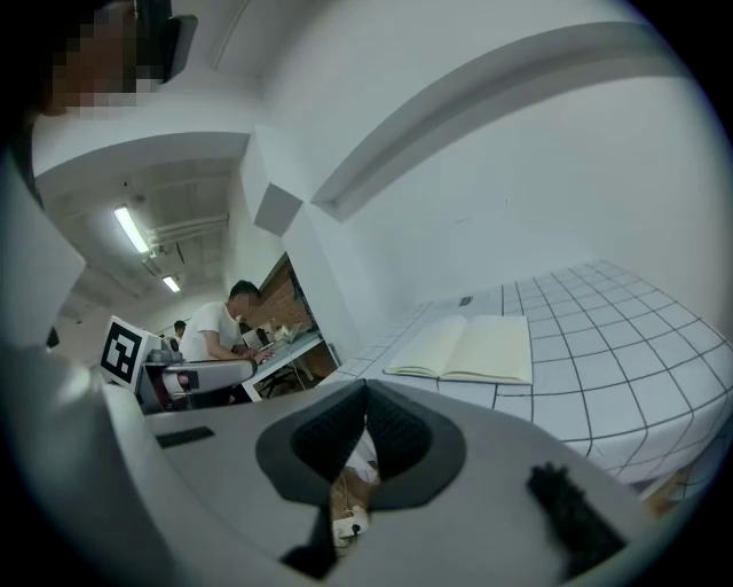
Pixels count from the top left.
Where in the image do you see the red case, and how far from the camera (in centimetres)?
not in frame
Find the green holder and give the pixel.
green holder not found
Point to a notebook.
(469,347)
